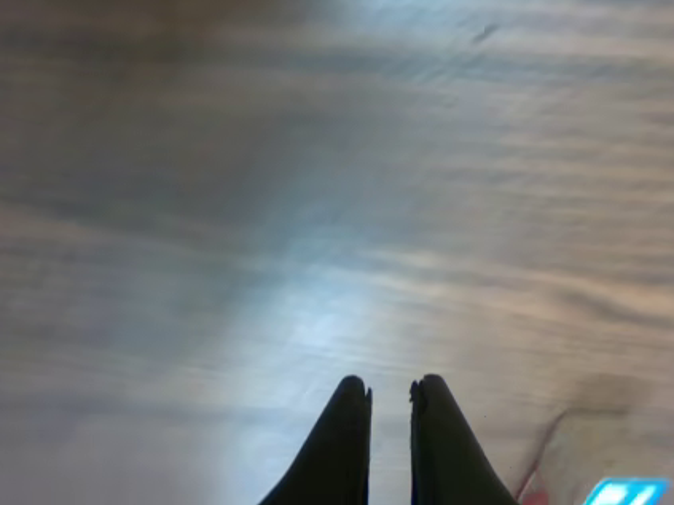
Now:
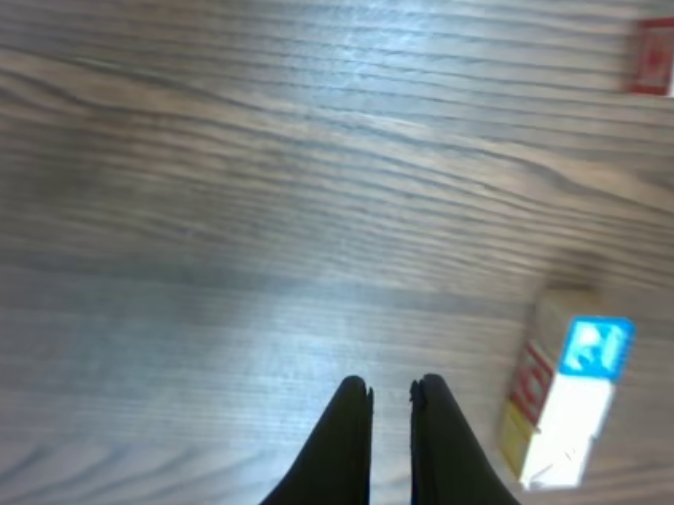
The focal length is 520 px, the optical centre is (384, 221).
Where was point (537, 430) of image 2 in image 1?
out of view
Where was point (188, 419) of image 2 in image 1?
out of view
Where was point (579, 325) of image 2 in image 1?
[604, 488]
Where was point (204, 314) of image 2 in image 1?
[161, 440]
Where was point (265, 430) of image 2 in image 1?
out of view
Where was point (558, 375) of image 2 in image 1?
out of view
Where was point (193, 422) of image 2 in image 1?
out of view
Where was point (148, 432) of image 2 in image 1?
out of view
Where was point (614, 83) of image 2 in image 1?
out of view
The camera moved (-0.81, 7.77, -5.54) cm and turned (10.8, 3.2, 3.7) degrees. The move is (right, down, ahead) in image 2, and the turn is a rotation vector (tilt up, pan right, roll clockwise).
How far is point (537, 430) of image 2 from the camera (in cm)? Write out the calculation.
Match in image 1: out of view, so can't triangulate
Depth: about 23.7 cm
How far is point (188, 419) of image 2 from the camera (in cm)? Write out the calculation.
Match in image 1: out of view, so can't triangulate
Depth: about 23.1 cm
